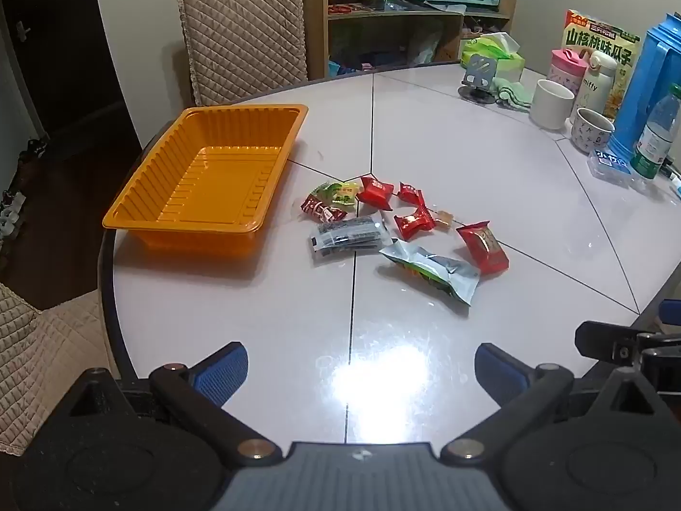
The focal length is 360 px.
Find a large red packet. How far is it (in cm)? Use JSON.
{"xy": [483, 247], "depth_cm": 38.8}
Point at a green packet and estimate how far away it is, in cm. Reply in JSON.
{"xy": [330, 189], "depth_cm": 45.2}
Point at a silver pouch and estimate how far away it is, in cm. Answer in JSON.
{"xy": [430, 269], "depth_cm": 37.5}
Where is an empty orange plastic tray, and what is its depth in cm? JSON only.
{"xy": [145, 204], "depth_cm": 41.7}
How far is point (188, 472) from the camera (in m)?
0.04
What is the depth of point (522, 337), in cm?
35.4
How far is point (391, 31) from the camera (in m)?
1.46
